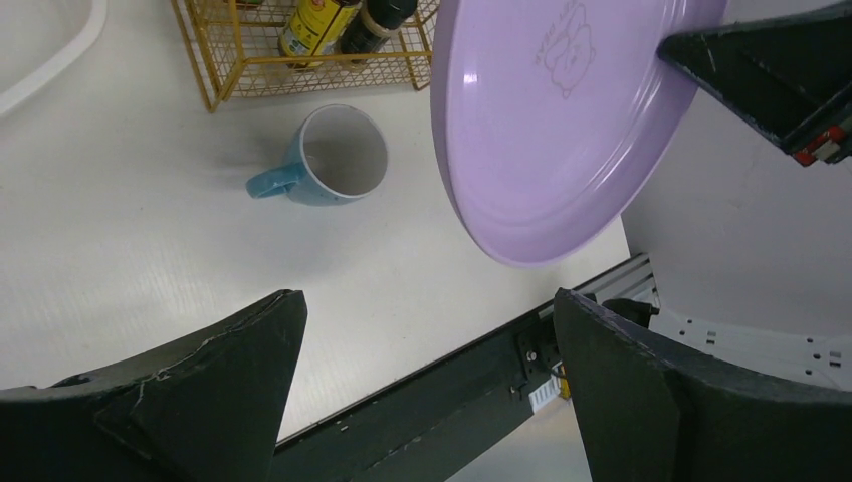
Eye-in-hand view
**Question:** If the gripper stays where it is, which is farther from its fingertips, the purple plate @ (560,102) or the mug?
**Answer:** mug

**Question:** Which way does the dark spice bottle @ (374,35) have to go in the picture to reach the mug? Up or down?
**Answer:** down

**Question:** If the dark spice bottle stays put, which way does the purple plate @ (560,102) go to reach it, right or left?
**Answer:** left

